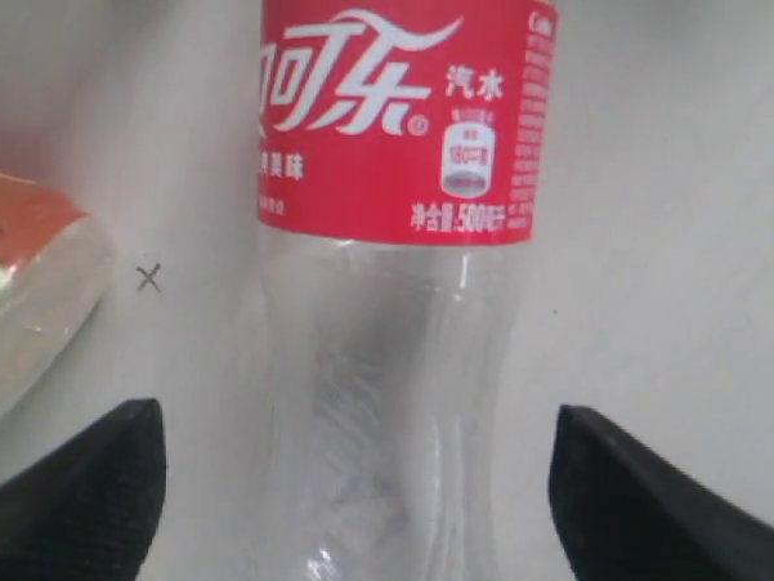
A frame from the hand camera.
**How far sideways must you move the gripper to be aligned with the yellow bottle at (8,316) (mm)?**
74 mm left

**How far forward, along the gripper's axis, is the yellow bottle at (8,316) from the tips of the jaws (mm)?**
20 mm

